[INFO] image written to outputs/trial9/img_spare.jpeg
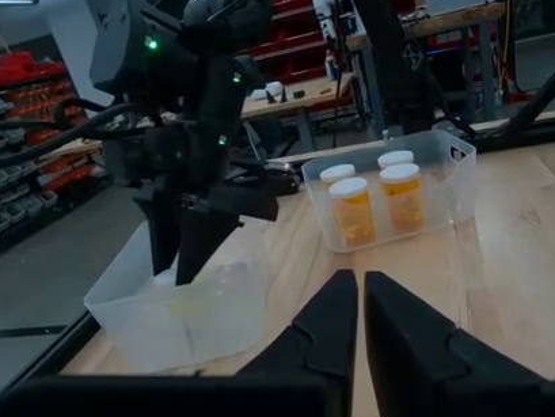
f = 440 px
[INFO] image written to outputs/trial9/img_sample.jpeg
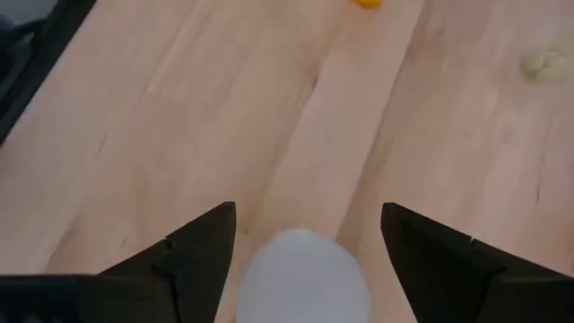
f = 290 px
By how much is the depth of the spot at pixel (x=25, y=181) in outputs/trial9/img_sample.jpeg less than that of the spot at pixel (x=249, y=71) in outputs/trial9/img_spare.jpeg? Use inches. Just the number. 10.6
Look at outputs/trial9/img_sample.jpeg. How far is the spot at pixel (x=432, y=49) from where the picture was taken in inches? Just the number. 7.6
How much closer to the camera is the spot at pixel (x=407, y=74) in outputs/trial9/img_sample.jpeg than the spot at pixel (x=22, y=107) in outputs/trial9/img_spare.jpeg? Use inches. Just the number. 151.0
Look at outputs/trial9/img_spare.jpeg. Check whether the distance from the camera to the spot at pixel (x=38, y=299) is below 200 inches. Yes.
